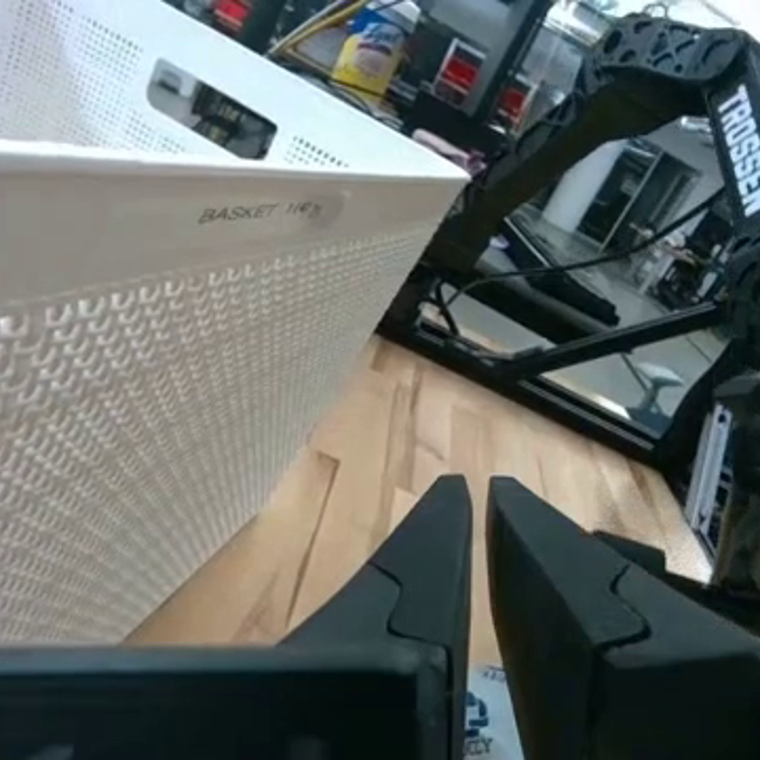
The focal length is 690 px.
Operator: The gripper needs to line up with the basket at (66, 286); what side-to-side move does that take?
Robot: left 6.4 cm
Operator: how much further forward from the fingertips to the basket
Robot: ~0.6 cm
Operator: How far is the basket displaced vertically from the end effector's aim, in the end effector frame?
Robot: up 3.4 cm
